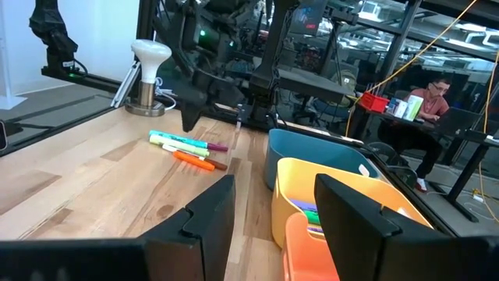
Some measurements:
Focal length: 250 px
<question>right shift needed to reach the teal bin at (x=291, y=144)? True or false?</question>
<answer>True.</answer>
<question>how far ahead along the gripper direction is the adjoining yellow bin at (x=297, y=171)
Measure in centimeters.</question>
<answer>The adjoining yellow bin at (x=297, y=171) is 27.4 cm ahead.</answer>
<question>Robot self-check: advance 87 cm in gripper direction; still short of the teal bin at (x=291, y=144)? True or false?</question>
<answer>False.</answer>
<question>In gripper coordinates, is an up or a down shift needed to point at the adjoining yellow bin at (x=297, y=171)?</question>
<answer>For pointing at the adjoining yellow bin at (x=297, y=171), the required vertical shift in the gripper's own frame is down.</answer>
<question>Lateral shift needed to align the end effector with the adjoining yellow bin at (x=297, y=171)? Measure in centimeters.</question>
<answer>Approximately 6.5 cm right.</answer>
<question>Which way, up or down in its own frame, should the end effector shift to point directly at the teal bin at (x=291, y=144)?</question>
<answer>In the tool frame, pointing straight at the teal bin at (x=291, y=144) requires the gripper to move down.</answer>
